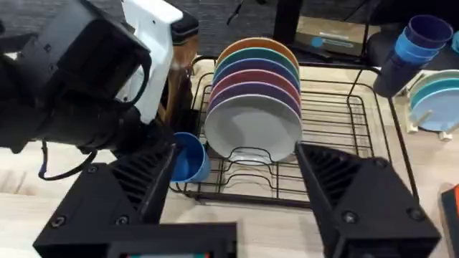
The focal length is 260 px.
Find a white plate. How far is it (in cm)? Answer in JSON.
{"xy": [255, 125], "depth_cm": 48.0}
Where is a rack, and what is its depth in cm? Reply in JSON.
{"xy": [337, 129], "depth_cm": 58.2}
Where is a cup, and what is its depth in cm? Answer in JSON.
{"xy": [188, 158], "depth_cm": 45.6}
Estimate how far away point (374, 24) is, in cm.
116.1
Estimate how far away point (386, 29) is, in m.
1.141
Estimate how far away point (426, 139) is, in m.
0.566
